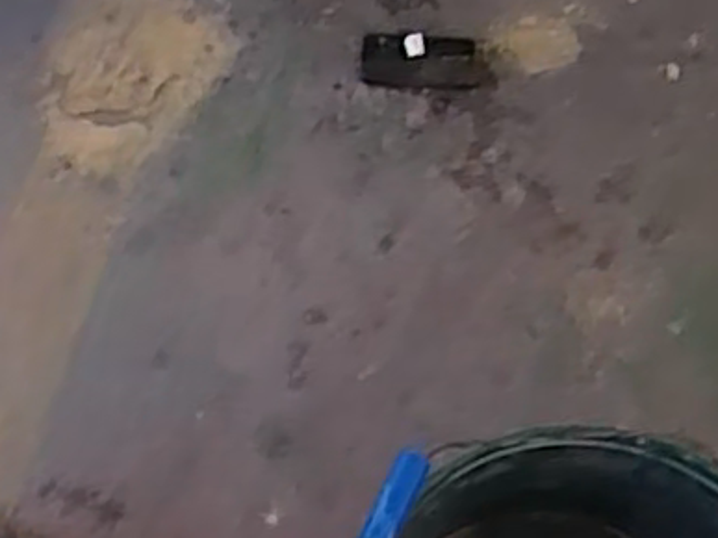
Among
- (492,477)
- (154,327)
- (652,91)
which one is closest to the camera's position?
(492,477)

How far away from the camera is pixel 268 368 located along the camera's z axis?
112.7cm

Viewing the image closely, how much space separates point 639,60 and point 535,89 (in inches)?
5.67

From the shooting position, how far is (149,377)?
3.645 ft

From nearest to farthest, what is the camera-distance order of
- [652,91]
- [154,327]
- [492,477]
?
[492,477] < [154,327] < [652,91]

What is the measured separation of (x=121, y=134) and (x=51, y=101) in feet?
0.282

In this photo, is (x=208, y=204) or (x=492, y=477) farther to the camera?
(x=208, y=204)

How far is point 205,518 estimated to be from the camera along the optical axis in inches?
41.62

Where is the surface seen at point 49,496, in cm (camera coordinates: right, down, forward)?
(-28.0, 20.5, 105.8)

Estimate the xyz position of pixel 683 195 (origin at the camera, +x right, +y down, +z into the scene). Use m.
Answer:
(0.352, -0.080, 1.265)

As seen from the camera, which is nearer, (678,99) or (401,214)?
(401,214)

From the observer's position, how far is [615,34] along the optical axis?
54.63 inches

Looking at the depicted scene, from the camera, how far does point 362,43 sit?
130.8cm

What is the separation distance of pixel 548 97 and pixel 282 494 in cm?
55.6

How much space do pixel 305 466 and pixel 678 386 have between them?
1.236 ft

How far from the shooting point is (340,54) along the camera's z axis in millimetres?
1306

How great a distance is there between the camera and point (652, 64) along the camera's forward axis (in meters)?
1.376

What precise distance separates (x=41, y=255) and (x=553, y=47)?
633mm

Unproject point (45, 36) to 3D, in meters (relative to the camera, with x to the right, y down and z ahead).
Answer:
(-0.358, -0.266, 1.305)

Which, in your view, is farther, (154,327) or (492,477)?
(154,327)

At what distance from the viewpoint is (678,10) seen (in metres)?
1.418

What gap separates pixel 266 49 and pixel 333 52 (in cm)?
7.6

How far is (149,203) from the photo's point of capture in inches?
47.75
